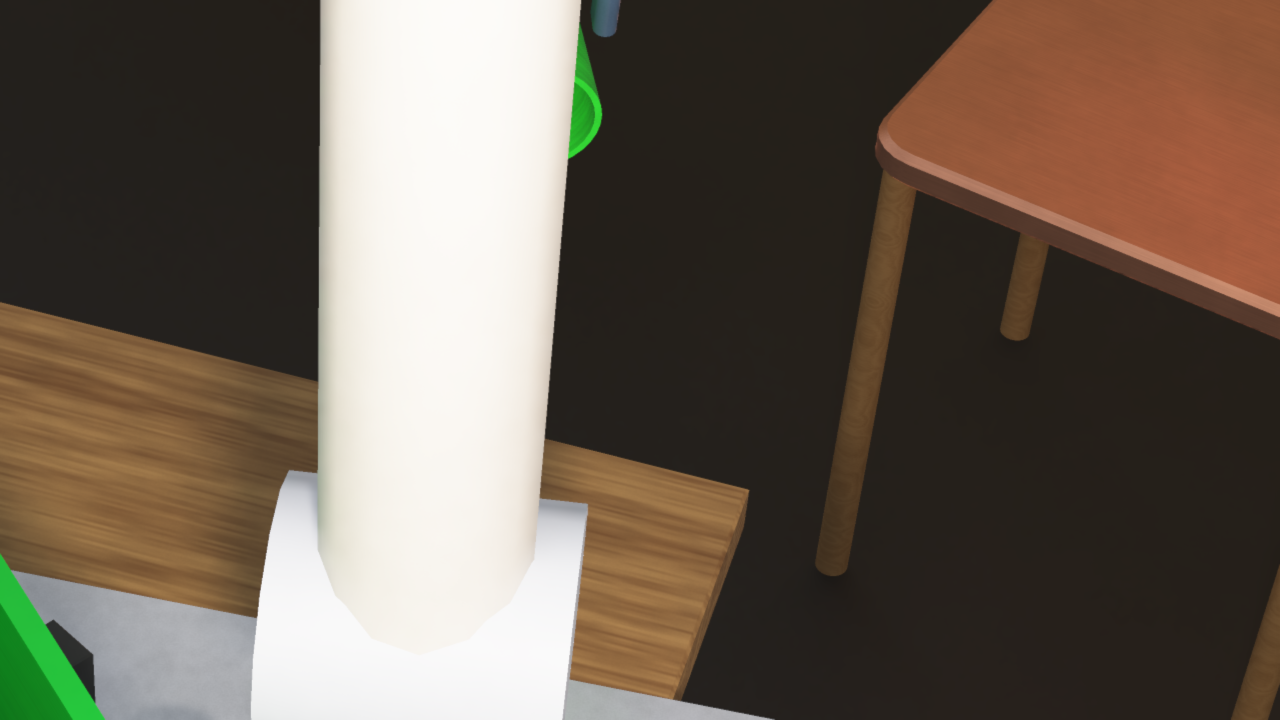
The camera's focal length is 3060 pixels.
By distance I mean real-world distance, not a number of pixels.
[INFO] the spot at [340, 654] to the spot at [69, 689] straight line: 10.2 cm
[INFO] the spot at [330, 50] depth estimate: 97.6 cm
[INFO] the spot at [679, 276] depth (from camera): 292.0 cm
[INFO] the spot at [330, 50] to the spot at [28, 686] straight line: 33.4 cm
